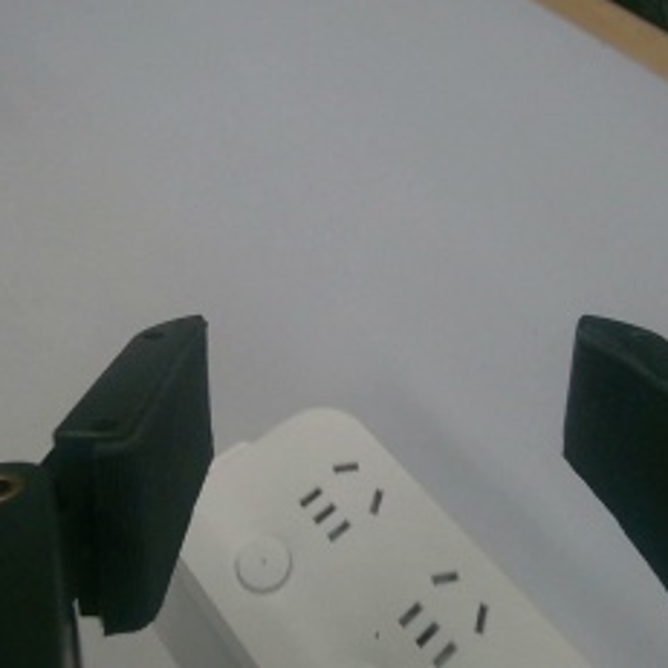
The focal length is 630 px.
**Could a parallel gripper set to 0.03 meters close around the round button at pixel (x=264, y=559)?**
Yes

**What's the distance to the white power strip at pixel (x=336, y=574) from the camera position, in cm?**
Roughly 17.2 centimeters

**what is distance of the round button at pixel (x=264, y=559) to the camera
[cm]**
Roughly 17.1 centimeters

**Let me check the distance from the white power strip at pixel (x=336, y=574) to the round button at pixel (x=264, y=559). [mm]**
Roughly 20 millimeters

